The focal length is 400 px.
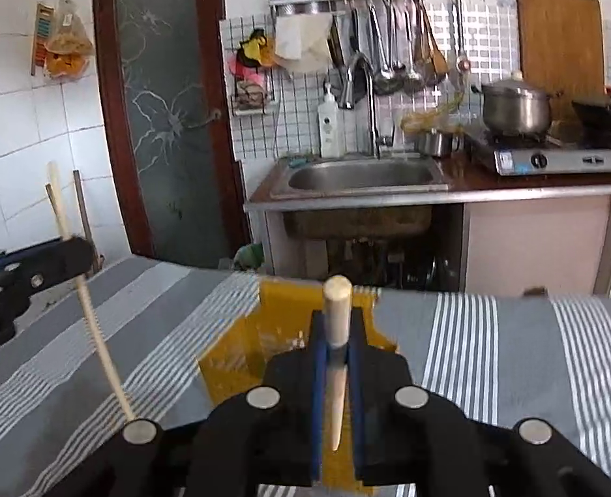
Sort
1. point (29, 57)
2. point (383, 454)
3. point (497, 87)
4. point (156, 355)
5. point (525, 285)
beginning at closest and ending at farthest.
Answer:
point (383, 454)
point (156, 355)
point (497, 87)
point (525, 285)
point (29, 57)

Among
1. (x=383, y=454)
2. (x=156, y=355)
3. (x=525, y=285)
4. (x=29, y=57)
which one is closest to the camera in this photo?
(x=383, y=454)

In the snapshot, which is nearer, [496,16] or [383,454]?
[383,454]

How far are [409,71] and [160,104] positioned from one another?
105.9 centimetres

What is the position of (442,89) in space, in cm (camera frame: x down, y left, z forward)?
(-61.5, -52.8, 140.5)

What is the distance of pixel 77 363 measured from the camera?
48.9cm

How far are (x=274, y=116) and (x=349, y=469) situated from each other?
1448 mm

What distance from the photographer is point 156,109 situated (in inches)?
63.39

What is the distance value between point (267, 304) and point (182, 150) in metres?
1.492

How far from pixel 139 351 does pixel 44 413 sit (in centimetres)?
16.9

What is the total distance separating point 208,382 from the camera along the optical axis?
325 millimetres

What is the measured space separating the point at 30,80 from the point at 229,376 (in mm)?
1764

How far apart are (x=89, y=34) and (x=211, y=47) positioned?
632 mm

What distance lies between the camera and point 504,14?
1.254 m

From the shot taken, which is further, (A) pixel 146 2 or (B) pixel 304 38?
(A) pixel 146 2

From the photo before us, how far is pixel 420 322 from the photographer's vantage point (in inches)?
20.79

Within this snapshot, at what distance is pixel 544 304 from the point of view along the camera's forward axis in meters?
0.510

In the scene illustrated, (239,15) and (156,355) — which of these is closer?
(156,355)

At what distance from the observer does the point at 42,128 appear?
147.6 cm

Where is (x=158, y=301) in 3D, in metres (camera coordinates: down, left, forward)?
(0.090, 0.246, 0.639)

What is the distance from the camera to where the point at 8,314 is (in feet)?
0.402

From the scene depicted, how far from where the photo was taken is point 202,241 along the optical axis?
1.849m

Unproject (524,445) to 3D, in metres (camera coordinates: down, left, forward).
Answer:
(0.039, -0.041, 0.062)
